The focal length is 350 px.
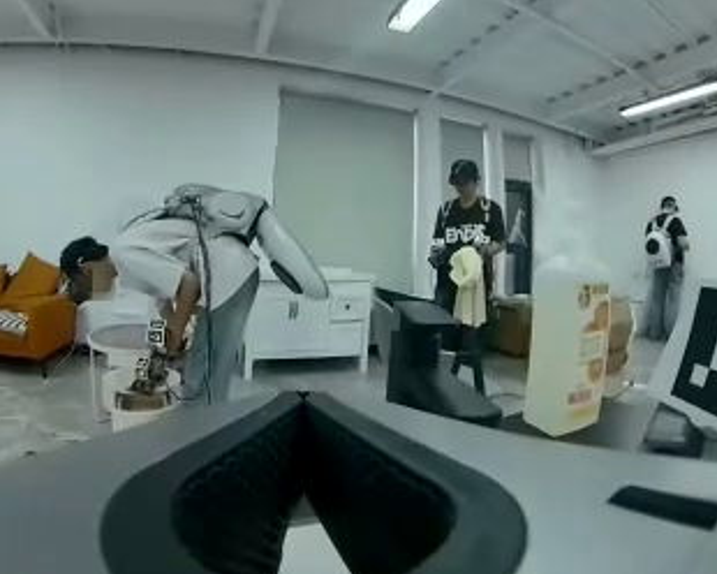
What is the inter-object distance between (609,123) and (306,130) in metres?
3.994

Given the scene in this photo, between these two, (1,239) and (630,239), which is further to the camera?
(630,239)

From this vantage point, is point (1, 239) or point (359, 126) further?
point (359, 126)

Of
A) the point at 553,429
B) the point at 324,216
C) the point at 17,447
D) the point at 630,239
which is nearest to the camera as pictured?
the point at 553,429

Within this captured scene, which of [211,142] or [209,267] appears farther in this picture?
[211,142]

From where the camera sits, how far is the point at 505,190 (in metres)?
3.975

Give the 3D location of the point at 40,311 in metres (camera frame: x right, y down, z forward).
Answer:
(-1.990, 0.242, 1.719)

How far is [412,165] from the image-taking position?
3342 millimetres

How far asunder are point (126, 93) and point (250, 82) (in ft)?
3.457

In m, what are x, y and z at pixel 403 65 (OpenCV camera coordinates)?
(0.471, -2.013, 2.840)

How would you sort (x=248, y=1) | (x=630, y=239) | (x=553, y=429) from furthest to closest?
(x=630, y=239) > (x=248, y=1) > (x=553, y=429)

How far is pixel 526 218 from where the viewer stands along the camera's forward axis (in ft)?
13.673

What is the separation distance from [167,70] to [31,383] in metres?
2.546

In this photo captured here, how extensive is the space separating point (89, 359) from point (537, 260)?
4707mm

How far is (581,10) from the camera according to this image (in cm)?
189.7

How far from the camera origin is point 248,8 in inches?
77.10

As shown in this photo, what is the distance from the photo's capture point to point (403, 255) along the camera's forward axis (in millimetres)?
3410

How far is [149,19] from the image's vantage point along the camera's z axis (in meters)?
1.919

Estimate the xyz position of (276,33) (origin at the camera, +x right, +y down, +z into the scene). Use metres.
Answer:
(-0.620, -2.029, 2.297)

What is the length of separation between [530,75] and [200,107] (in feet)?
10.354

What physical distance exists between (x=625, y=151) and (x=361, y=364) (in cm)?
443.8

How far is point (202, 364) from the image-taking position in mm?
1212

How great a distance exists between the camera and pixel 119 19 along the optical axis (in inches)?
72.22
